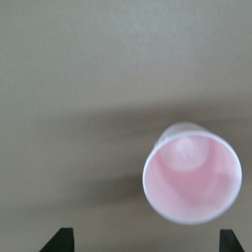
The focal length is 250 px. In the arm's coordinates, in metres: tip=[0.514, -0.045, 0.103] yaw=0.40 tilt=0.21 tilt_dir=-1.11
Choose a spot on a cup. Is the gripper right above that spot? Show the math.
Cup: pixel (191, 176)
Spot straight below the gripper: (152, 167)
Error right in the image ≈ 0.042 m
Error up in the image ≈ -0.007 m
Image right, in the arm's axes = (cos(yaw), sin(yaw)) = (cos(0.40), sin(0.40)) = (0.921, 0.389)
Image up, in the arm's axes = (-sin(yaw), cos(yaw)) = (-0.389, 0.921)
Move = error right · image right + error up · image up = 0.042 · (0.921, 0.389) + (-0.007) · (-0.389, 0.921) = (0.041, 0.010) m
Target = tip + move = (0.514, -0.045) + (0.041, 0.010) = (0.555, -0.035) m
Distance to move = √(0.041² + 0.010²) = 0.042 m
Lined up (within 0.02 m)? 0.042 ≥ 0.02, so no
